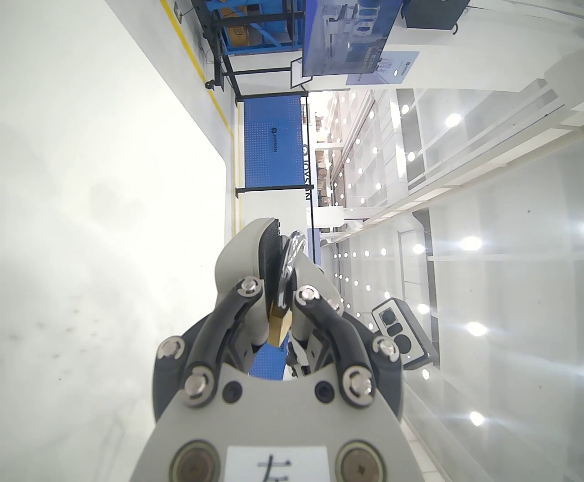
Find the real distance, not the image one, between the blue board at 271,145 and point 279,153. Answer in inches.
Roughly 6.2 in.
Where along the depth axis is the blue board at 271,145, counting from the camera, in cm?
Roughly 306.4 cm.
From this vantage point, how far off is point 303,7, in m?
Roughly 1.716 m.
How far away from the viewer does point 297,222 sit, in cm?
Roughly 305.7 cm.
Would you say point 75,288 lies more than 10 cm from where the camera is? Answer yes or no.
Yes.
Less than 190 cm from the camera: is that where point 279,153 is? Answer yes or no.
No.
